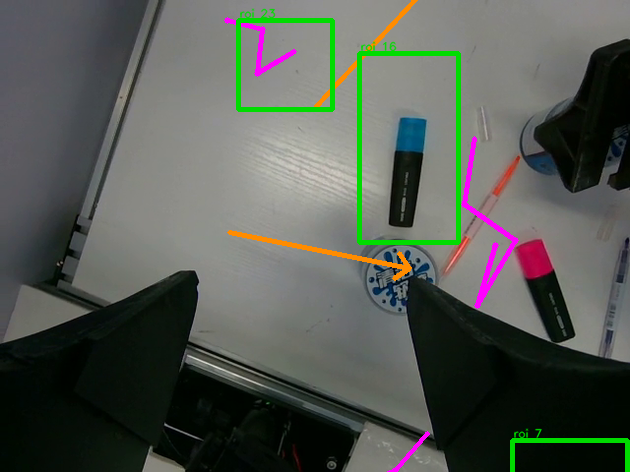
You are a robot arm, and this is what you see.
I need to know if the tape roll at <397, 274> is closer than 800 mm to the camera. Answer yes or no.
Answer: Yes.
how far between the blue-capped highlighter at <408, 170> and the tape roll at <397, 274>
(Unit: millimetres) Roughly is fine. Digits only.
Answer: 108
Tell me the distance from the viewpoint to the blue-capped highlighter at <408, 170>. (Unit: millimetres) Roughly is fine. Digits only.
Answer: 372
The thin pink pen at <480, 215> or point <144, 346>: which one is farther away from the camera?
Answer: thin pink pen at <480, 215>
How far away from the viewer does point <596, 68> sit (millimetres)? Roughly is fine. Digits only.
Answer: 224
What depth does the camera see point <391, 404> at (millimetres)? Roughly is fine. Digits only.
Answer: 407
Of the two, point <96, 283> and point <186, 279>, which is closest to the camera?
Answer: point <186, 279>
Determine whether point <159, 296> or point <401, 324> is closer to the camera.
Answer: point <159, 296>
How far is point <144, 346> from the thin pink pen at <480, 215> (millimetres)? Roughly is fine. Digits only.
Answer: 356
